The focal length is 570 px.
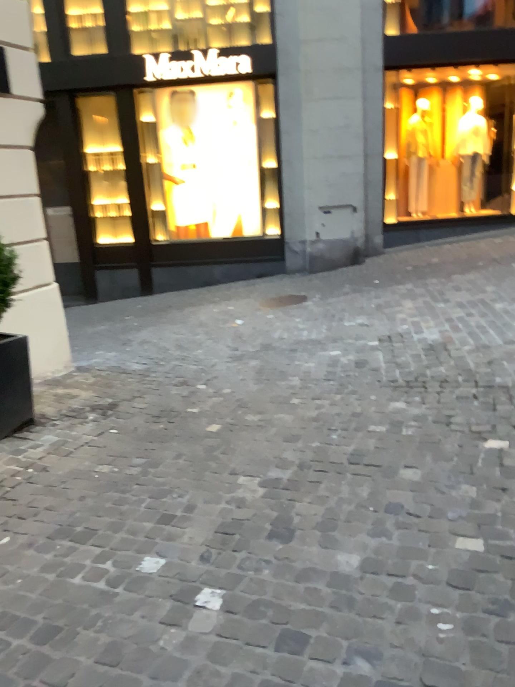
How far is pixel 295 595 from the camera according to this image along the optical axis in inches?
72.7

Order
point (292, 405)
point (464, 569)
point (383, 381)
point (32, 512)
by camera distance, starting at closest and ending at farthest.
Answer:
point (464, 569) < point (32, 512) < point (292, 405) < point (383, 381)

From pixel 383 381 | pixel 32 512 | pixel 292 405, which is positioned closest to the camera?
pixel 32 512

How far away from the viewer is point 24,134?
14.5 feet

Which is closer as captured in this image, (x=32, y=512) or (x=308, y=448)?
(x=32, y=512)

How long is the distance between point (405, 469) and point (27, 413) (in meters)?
2.47

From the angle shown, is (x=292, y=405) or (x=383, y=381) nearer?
(x=292, y=405)

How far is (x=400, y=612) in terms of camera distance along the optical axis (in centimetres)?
172

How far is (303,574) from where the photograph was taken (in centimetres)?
195

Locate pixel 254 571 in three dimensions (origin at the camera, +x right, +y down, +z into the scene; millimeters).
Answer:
(-5, 829, 1993)

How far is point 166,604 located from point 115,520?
0.66 m

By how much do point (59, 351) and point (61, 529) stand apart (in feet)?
7.34

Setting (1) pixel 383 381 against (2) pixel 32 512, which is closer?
(2) pixel 32 512

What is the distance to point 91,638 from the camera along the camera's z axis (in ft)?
5.74

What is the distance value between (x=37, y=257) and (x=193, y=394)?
1439 millimetres

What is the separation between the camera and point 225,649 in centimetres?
162

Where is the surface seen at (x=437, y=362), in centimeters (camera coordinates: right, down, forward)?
(138, 20, 433)

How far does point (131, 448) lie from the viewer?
3.29 meters

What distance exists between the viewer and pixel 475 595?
1745 mm

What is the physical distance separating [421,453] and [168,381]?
91.8 inches

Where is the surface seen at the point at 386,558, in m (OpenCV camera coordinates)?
(0.46, 0.78, 1.99)

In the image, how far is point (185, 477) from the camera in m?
2.82

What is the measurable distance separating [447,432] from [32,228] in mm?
3490
